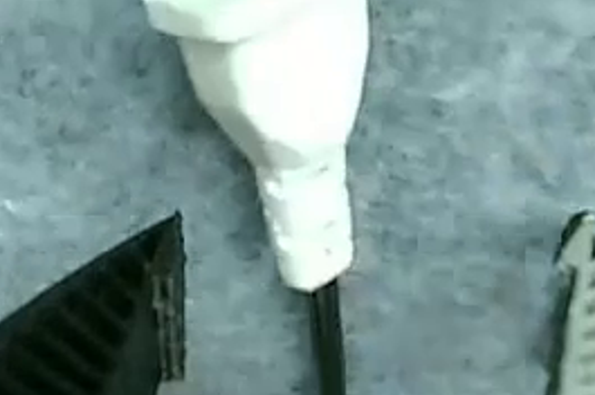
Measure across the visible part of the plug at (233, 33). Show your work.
True span ≈ 2.3 cm
Edges: (153, 24), (367, 48)
Span in pixels = √((367 - 153)² + (48 - 24)²) = 215 px
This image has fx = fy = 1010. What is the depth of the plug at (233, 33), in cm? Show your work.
Depth = focal length · true span / span in pixels = 1010 · 2.3 / 215 = 10.8 cm
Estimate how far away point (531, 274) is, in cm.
12.8
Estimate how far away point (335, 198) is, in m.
0.114
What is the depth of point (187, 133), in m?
0.120
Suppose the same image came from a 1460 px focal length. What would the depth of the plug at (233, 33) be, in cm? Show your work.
Depth = focal length · true span / span in pixels = 1460 · 2.3 / 215 = 15.6 cm
